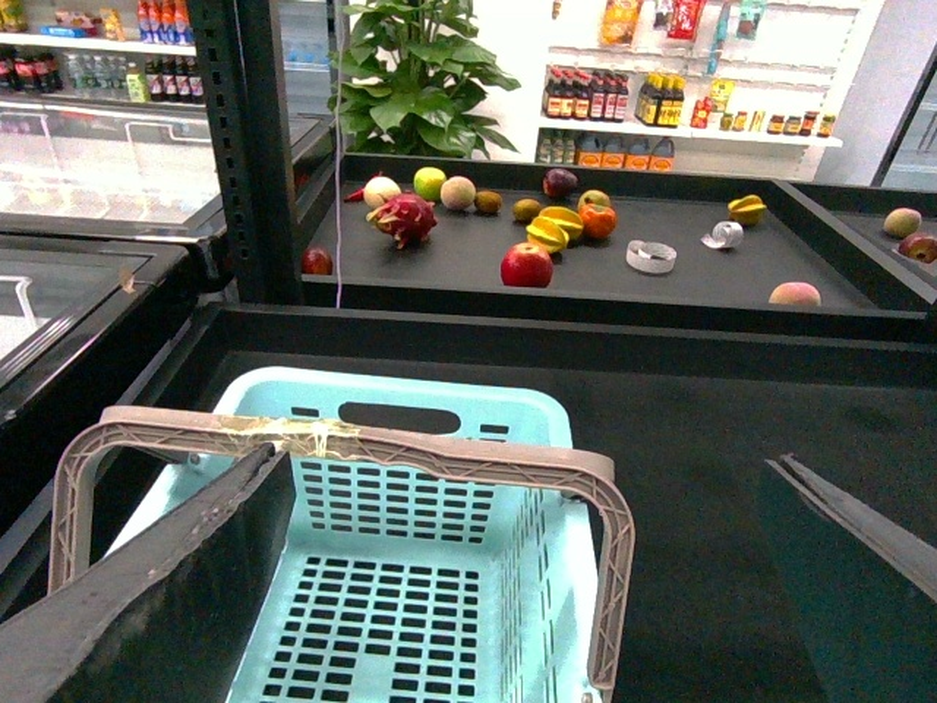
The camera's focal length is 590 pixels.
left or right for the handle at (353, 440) left
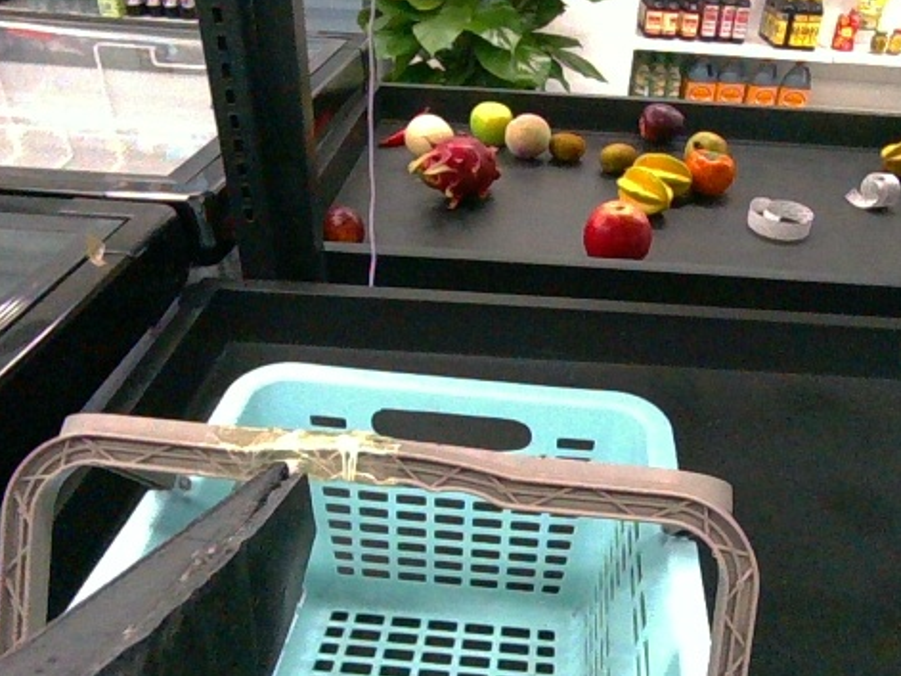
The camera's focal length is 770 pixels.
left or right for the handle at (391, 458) left
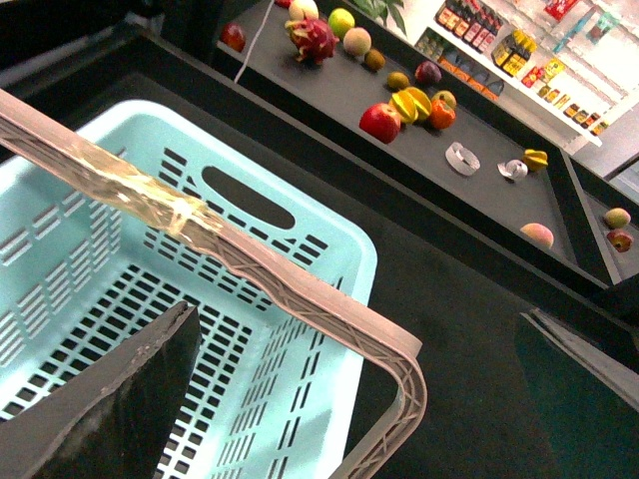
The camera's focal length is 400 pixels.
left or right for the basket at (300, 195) left
